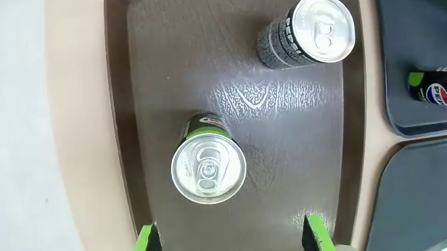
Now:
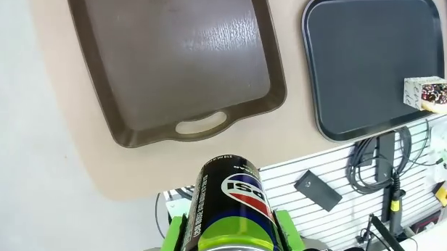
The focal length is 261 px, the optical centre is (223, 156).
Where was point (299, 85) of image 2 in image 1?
[357, 236]
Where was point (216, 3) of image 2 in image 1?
[306, 145]
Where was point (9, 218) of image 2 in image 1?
out of view
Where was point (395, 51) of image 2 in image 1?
[441, 196]
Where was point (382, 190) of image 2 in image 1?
out of view
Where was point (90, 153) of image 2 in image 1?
out of view
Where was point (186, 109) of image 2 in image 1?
out of view
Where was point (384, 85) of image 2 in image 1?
[423, 228]
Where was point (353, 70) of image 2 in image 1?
[405, 218]
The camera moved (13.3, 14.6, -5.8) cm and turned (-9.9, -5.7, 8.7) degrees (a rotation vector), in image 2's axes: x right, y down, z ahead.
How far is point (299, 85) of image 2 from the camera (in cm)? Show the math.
Match in image 1: (357, 236)
Lens distortion: too large to triangulate
Depth ≈ 41.1 cm
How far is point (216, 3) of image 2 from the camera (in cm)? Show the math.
Match in image 1: (306, 145)
Lens distortion: too large to triangulate
Depth ≈ 34.3 cm
